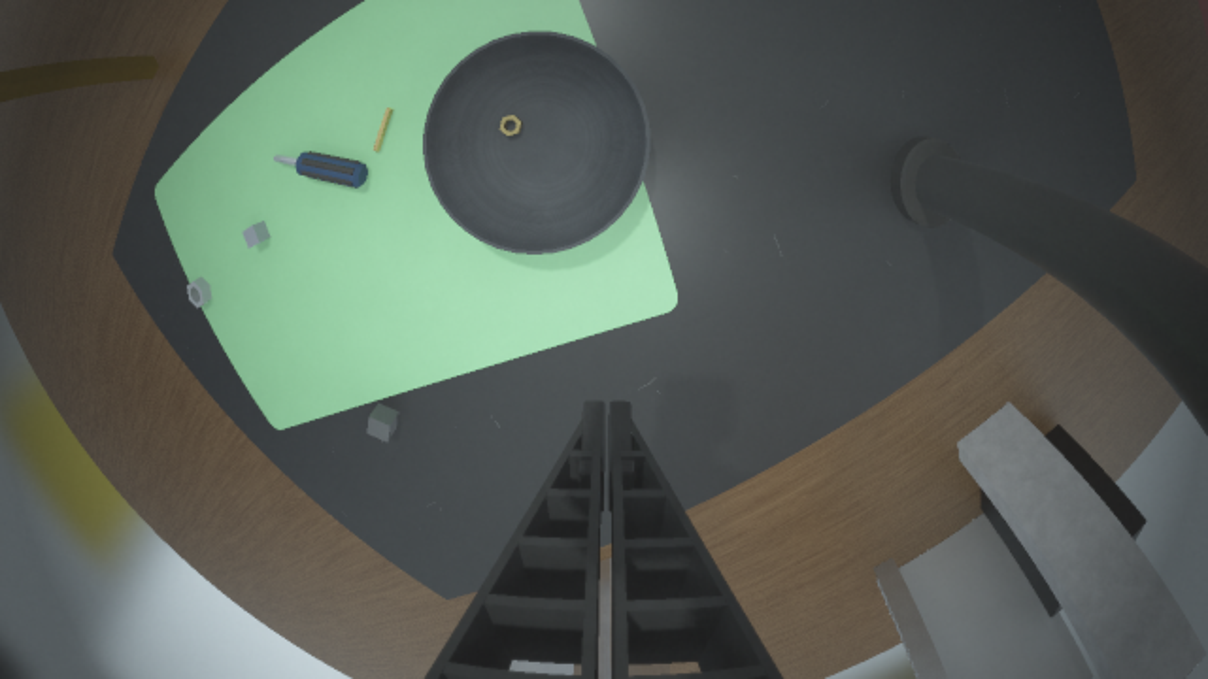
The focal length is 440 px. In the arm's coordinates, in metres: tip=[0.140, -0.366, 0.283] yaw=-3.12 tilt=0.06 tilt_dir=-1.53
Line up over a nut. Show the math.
Nut: at (518, 123)
Going straight down, the gripper lands at: (608, 215)
Error right in the picture ≈ -0.072 m
Error up in the picture ≈ 0.082 m
Picture right, in the arm's axes = (cos(yaw), sin(yaw)) = (cos(-3.12), sin(-3.12)) = (-1.000, -0.022)
Picture up, in the arm's axes = (-sin(yaw), cos(yaw)) = (0.022, -1.000)
Move = error right · picture right + error up · picture up = -0.072 · (-1.000, -0.022) + 0.082 · (0.022, -1.000) = (0.074, -0.080) m
New position = tip + move = (0.140, -0.366) + (0.074, -0.080) = (0.214, -0.446) m
Distance to move = √(0.074² + (-0.080)²) = 0.109 m
Lined up before the move (within 0.02 m)? 0.109 ≥ 0.02, so no
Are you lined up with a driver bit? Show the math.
Driver bit: at (382, 129)
Going straight down, the gripper lands at: (608, 215)
Error right in the picture ≈ -0.198 m
Error up in the picture ≈ 0.089 m
Picture right, in the arm's axes = (cos(yaw), sin(yaw)) = (cos(-3.12), sin(-3.12)) = (-1.000, -0.022)
Picture up, in the arm's axes = (-sin(yaw), cos(yaw)) = (0.022, -1.000)
Move = error right · picture right + error up · picture up = -0.198 · (-1.000, -0.022) + 0.089 · (0.022, -1.000) = (0.200, -0.085) m
New position = tip + move = (0.140, -0.366) + (0.200, -0.085) = (0.340, -0.451) m
Distance to move = √(0.200² + (-0.085)²) = 0.217 m
Lined up (within 0.02 m)? 0.217 ≥ 0.02, so no
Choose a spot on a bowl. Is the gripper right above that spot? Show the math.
Bowl: at (553, 149)
Going straight down, the gripper lands at: (608, 215)
Error right in the picture ≈ -0.045 m
Error up in the picture ≈ 0.058 m
Picture right, in the arm's axes = (cos(yaw), sin(yaw)) = (cos(-3.12), sin(-3.12)) = (-1.000, -0.022)
Picture up, in the arm's axes = (-sin(yaw), cos(yaw)) = (0.022, -1.000)
Move = error right · picture right + error up · picture up = -0.045 · (-1.000, -0.022) + 0.058 · (0.022, -1.000) = (0.046, -0.057) m
New position = tip + move = (0.140, -0.366) + (0.046, -0.057) = (0.186, -0.423) m
Distance to move = √(0.046² + (-0.057)²) = 0.073 m
Lined up (within 0.02 m)? 0.073 ≥ 0.02, so no
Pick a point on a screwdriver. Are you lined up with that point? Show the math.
Screwdriver: at (327, 168)
Going straight down, the gripper lands at: (608, 215)
Error right in the picture ≈ -0.251 m
Error up in the picture ≈ 0.062 m
Picture right, in the arm's axes = (cos(yaw), sin(yaw)) = (cos(-3.12), sin(-3.12)) = (-1.000, -0.022)
Picture up, in the arm's axes = (-sin(yaw), cos(yaw)) = (0.022, -1.000)
Move = error right · picture right + error up · picture up = -0.251 · (-1.000, -0.022) + 0.062 · (0.022, -1.000) = (0.252, -0.056) m
New position = tip + move = (0.140, -0.366) + (0.252, -0.056) = (0.392, -0.422) m
Distance to move = √(0.252² + (-0.056)²) = 0.258 m
Lined up (within 0.02 m)? 0.258 ≥ 0.02, so no
